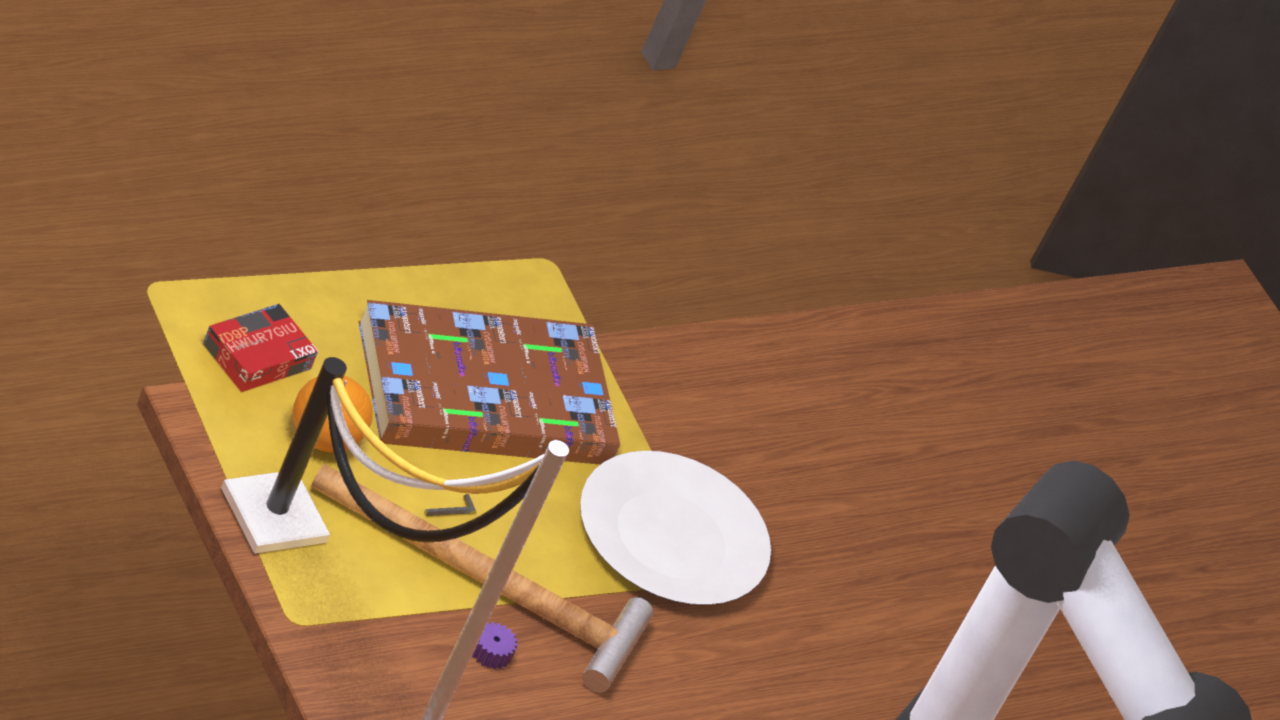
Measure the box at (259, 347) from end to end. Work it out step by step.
Real size ≈ 9.0 cm
Opposite edges: (217, 361), (303, 333)
Size in pixels = √((303 − 217)² + (361 − 333)²) = 90 px
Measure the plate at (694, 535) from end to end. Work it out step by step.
Real size ≈ 19.1 cm
Opposite edges: (584, 486), (766, 568)
Size in pixels = √((766 − 584)² + (568 − 486)²) = 200 px
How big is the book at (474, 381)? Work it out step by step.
Real size ≈ 23.8 cm
Opposite edges: (367, 371), (608, 394)
Size in pixels = √((608 − 367)² + (394 − 371)²) = 242 px
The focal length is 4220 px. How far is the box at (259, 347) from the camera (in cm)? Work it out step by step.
Distance = focal length × real size ÷ size in pixels = 4220 × 9.0 ÷ 90 = 422.0 cm
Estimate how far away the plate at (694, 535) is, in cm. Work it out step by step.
Distance = focal length × real size ÷ size in pixels = 4220 × 19.1 ÷ 200 = 403.0 cm
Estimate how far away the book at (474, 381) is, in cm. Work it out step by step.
Distance = focal length × real size ÷ size in pixels = 4220 × 23.8 ÷ 242 = 415.0 cm
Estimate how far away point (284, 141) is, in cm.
517.3
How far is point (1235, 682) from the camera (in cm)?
415.6
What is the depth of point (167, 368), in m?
4.84
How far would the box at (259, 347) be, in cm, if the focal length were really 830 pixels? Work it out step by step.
Distance = focal length × real size ÷ size in pixels = 830 × 9.0 ÷ 90 = 83.0 cm
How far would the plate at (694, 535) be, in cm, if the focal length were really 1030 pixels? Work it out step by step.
Distance = focal length × real size ÷ size in pixels = 1030 × 19.1 ÷ 200 = 98.4 cm
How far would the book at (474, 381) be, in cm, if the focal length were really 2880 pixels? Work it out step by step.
Distance = focal length × real size ÷ size in pixels = 2880 × 23.8 ÷ 242 = 283.2 cm
